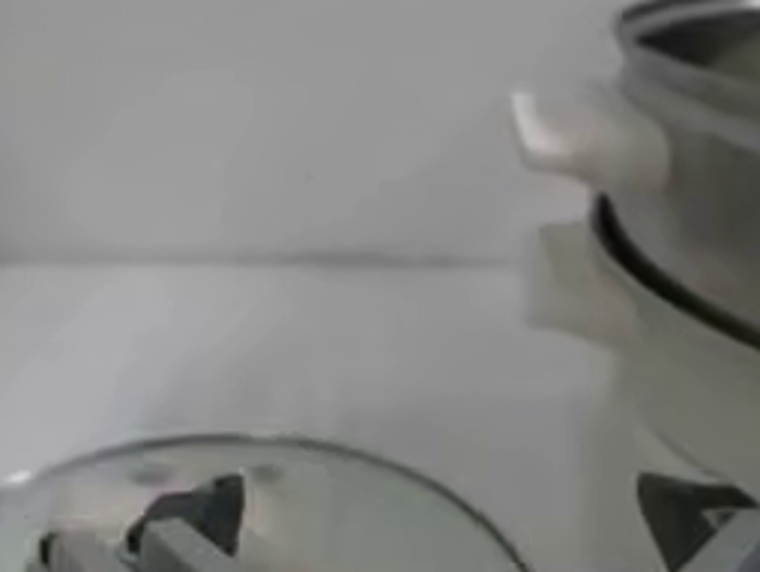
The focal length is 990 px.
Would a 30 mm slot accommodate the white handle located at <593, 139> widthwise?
No
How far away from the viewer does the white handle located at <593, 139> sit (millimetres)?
Approximately 312 mm
